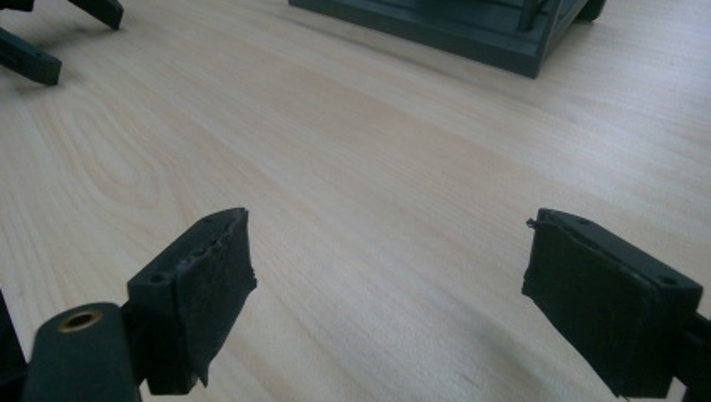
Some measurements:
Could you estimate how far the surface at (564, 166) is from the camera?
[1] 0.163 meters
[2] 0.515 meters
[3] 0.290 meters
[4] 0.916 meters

[1]

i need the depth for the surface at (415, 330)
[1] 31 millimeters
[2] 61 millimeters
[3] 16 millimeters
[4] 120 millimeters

[4]

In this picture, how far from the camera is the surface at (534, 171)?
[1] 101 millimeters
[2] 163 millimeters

[2]

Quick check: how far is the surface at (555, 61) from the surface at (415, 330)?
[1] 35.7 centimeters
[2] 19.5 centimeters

[2]

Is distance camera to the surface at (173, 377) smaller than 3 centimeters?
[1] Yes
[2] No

[2]

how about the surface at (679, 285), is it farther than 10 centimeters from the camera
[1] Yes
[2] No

[2]

